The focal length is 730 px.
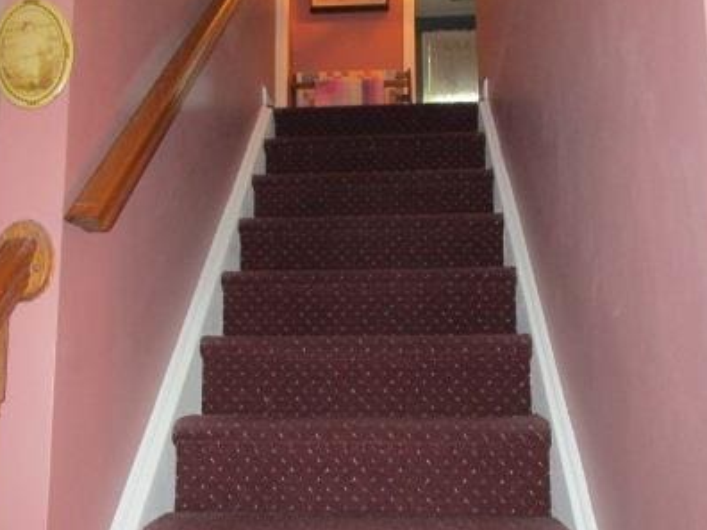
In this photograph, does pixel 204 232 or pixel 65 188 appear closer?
pixel 65 188

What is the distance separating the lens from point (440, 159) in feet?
9.58

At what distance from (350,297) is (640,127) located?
1164mm

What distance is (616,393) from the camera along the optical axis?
1.28 metres

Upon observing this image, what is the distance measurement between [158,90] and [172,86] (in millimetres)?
55

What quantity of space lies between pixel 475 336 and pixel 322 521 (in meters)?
0.67

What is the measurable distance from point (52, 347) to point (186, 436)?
565 millimetres

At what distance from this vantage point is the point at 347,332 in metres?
2.15

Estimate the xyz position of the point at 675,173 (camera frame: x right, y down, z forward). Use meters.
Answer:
(0.43, -0.12, 0.98)

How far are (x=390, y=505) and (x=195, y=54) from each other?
1147mm

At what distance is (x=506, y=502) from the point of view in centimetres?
165

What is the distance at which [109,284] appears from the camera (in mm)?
1433

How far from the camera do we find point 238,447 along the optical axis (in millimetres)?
1668

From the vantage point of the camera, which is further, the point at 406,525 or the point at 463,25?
the point at 463,25

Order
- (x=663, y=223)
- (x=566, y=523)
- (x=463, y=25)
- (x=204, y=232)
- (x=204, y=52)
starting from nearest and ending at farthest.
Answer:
(x=663, y=223)
(x=566, y=523)
(x=204, y=52)
(x=204, y=232)
(x=463, y=25)

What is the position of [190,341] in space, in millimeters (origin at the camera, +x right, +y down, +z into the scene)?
(-430, 201, 1912)

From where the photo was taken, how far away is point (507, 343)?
189cm

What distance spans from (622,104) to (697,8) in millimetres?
322

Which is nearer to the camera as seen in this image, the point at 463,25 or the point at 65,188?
the point at 65,188

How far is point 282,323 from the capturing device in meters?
2.16

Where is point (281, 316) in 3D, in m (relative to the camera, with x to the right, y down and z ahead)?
(-0.22, 0.15, 2.16)

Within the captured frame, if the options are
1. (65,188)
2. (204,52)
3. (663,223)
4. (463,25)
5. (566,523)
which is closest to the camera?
(663,223)

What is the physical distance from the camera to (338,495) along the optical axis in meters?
1.65
